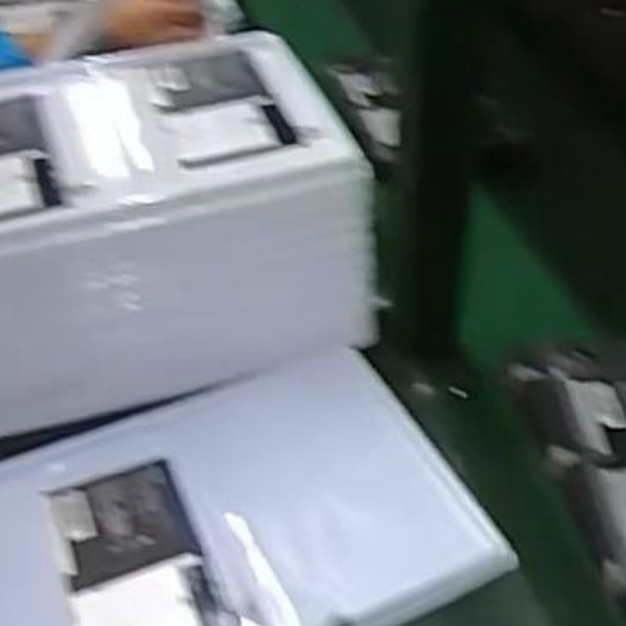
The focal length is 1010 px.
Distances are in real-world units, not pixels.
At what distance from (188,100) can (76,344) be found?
0.23 metres

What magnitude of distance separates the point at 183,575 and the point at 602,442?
31.0 centimetres

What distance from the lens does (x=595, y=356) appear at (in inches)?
30.63

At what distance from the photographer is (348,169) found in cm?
74.4

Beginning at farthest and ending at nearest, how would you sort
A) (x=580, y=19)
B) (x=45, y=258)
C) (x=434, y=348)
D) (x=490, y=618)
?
(x=580, y=19)
(x=434, y=348)
(x=45, y=258)
(x=490, y=618)

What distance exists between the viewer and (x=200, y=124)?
81.3 cm

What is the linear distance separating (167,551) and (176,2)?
27.36 inches

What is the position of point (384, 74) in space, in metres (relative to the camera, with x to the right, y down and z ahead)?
(0.086, -0.285, 1.226)

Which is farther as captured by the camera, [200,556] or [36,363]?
[36,363]

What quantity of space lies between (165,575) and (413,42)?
1459 millimetres

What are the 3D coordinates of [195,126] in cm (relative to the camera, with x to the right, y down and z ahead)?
(-9.2, -14.6, 81.2)

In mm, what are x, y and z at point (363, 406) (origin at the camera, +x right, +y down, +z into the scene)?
(39, 72, 773)

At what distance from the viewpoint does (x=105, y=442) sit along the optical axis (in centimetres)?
77.7

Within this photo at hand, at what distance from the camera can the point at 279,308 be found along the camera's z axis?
31.05 inches

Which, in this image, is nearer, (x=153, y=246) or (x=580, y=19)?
(x=153, y=246)

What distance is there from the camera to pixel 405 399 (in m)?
0.77

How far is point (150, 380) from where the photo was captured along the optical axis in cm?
79.3

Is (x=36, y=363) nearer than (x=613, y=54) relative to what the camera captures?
Yes

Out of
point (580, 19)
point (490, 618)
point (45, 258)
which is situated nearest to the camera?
point (490, 618)

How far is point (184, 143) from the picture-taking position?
798 millimetres

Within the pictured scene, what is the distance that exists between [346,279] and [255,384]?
110 millimetres

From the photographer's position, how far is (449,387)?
78.4 cm

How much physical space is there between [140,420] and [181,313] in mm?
93
